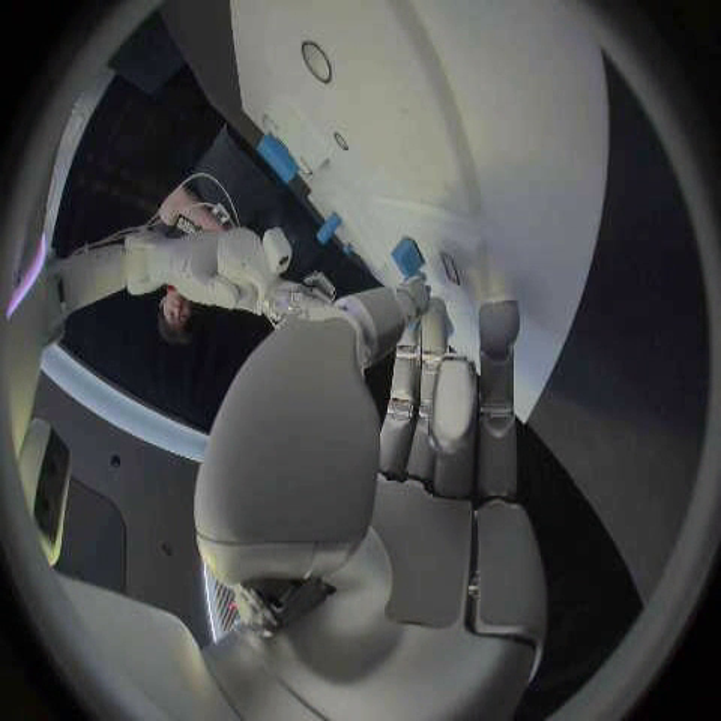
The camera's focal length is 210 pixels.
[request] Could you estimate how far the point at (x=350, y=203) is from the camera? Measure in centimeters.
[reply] About 18.7 cm from the camera.
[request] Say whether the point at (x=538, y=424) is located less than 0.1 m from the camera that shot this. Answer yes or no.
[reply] No.
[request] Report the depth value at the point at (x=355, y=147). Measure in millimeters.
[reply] 99 mm, roughly.
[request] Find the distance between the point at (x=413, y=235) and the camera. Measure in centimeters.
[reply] That's 13.8 cm.
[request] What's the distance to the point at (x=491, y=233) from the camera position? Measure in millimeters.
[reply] 77 mm from the camera.
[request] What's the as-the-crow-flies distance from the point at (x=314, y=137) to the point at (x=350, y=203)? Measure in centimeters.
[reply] It comes to 7.2 cm.
